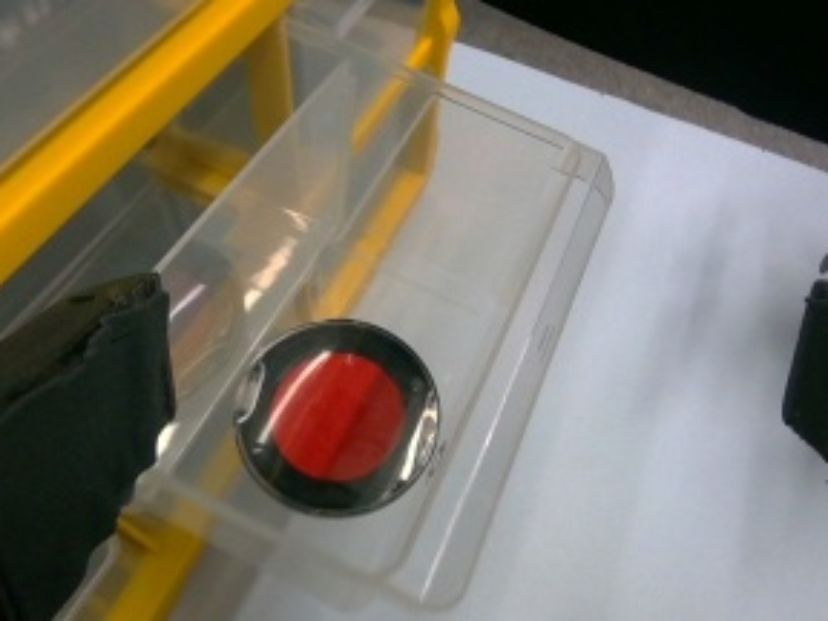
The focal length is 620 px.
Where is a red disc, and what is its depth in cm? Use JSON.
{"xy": [337, 403], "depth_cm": 18.7}
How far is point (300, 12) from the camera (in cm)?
17.3
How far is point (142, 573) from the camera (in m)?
0.243
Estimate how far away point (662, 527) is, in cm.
30.3
